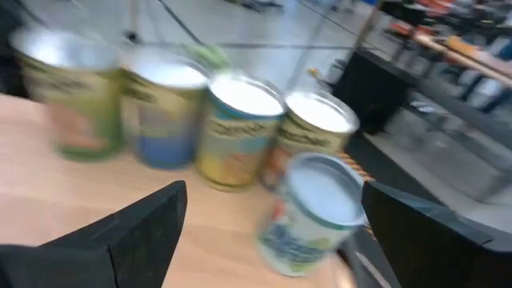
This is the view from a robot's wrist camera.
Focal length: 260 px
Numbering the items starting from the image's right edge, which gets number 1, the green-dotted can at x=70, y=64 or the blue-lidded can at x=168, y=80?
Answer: The blue-lidded can
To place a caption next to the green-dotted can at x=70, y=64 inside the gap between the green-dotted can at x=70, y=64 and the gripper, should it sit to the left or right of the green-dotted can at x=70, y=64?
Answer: Right
